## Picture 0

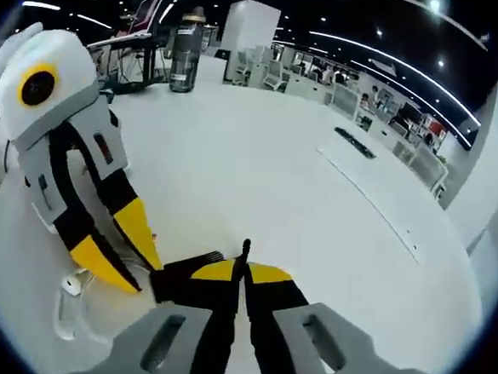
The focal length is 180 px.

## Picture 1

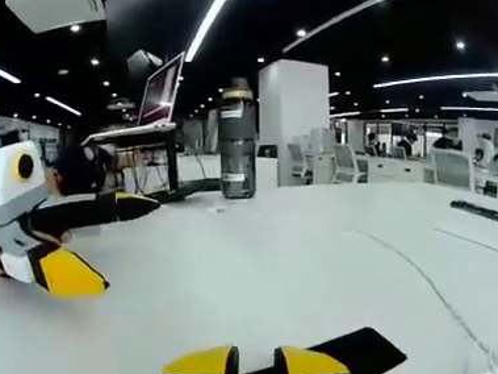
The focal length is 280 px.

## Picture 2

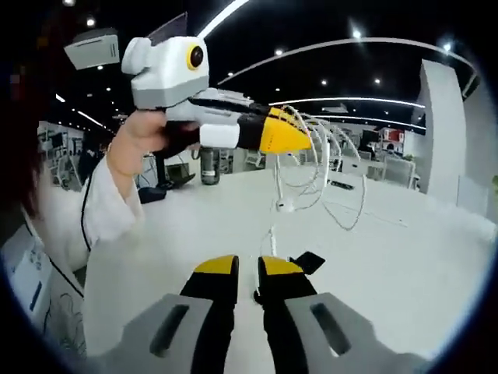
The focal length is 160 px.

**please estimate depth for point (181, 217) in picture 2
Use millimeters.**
333 millimeters

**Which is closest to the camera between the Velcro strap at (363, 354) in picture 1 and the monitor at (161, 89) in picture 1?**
the Velcro strap

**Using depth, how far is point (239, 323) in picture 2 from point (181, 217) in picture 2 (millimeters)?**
262 millimeters

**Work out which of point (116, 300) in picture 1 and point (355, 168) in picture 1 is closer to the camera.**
point (116, 300) in picture 1

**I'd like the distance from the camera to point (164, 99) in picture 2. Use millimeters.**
108 millimeters

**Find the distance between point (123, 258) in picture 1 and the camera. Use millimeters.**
256 millimeters

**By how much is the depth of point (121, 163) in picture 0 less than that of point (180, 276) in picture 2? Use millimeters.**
79 millimeters

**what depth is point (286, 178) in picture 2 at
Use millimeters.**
724 millimeters

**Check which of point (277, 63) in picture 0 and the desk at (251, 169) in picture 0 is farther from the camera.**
point (277, 63) in picture 0

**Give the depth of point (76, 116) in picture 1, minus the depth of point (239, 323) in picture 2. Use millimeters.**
5197 millimeters

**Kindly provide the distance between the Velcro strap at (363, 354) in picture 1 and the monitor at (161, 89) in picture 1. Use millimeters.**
963 millimeters

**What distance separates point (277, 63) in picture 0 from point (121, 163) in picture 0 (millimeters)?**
3510 millimeters

